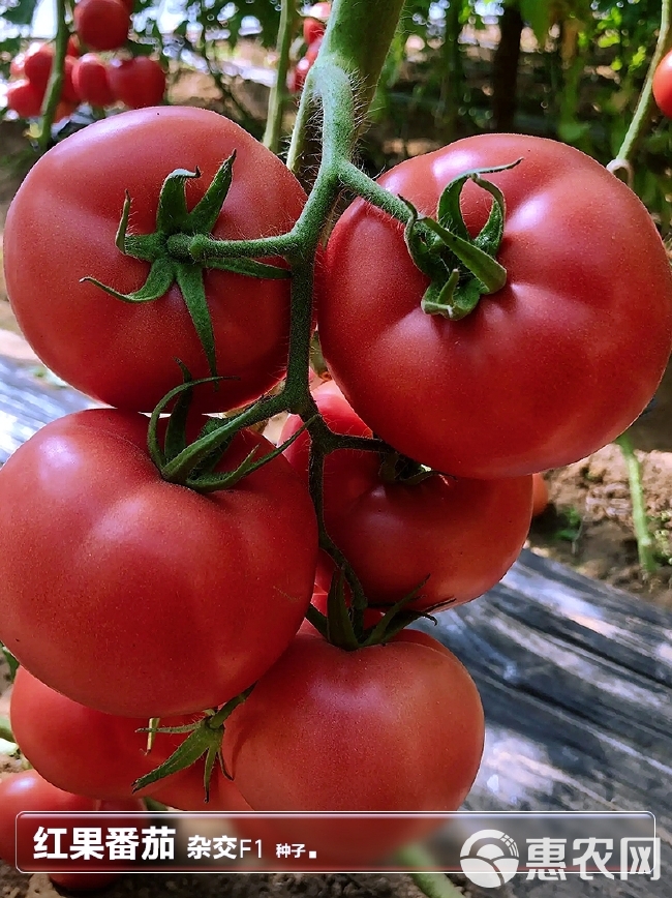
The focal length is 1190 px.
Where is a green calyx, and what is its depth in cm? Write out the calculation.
Pixel: (179, 253)
Endpoints: (183, 169), (212, 373)
Size in the image = sqrt((212 - 183)**2 + (373 - 169)**2) = 206 px
Real size ~ 5.4 cm
Distance = focal length * real size / size in the image = 1190 * 5.4 / 206 = 31.2 cm
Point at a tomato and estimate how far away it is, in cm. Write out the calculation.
Pixel: (358, 738)
Endpoints: (225, 756), (482, 721)
Size in the image = sqrt((482 - 225)**2 + (756 - 721)**2) = 259 px
Real size ~ 7.5 cm
Distance = focal length * real size / size in the image = 1190 * 7.5 / 259 = 34.5 cm
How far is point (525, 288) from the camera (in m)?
0.302
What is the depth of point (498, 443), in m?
0.307
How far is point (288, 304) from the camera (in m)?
0.321
